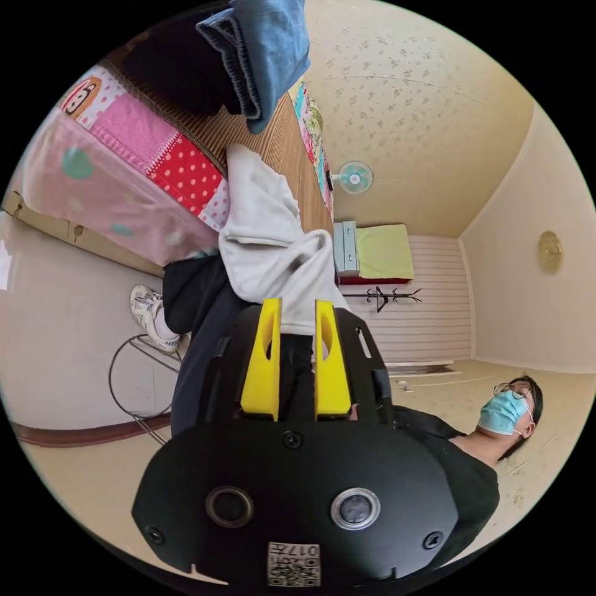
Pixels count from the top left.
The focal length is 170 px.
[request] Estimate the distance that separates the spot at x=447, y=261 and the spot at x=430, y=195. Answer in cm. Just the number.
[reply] 156.3
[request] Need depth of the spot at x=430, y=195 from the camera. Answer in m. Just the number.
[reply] 2.031
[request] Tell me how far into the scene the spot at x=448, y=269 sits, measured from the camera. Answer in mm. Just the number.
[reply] 2863
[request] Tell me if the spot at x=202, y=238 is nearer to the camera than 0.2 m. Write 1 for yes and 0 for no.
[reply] 0
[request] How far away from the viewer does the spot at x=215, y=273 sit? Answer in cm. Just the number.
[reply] 36.4
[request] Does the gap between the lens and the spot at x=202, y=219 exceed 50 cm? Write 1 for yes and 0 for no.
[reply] 0
